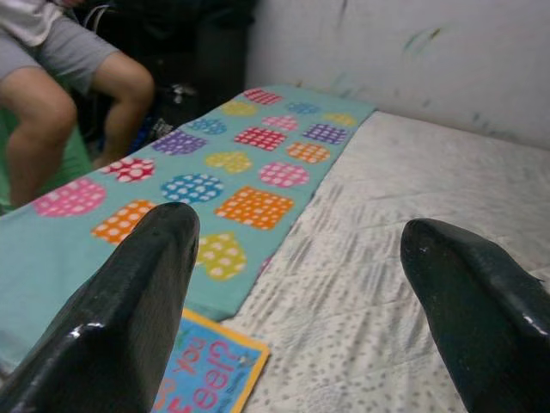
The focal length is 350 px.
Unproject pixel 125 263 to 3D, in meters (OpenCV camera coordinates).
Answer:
(-0.029, 0.010, 0.067)

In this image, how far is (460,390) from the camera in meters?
0.08

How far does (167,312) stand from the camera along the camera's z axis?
7.7cm

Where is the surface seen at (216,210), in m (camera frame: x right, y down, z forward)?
(-0.129, 0.002, 0.731)

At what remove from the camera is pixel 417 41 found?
1271mm

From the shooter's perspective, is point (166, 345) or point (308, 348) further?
point (308, 348)

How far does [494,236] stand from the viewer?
75.9 cm

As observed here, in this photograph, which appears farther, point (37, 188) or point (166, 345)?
point (37, 188)

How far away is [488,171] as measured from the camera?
1032 millimetres

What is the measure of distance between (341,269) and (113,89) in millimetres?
887

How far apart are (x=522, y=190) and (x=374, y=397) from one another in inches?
31.85

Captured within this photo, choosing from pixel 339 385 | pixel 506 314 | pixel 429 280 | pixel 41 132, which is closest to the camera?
pixel 506 314

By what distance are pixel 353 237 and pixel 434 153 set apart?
577 mm

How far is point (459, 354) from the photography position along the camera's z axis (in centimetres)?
7.6

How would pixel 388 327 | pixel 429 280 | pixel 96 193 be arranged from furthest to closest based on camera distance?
pixel 96 193 → pixel 388 327 → pixel 429 280

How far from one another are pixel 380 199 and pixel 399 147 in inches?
13.96

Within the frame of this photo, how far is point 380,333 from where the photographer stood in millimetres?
516

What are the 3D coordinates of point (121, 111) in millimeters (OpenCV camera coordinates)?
(-496, -311, 1103)

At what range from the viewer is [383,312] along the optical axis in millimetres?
550

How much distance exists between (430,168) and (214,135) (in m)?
0.64

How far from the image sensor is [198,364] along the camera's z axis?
43.9 cm

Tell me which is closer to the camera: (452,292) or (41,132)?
(452,292)

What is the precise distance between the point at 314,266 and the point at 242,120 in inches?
26.02
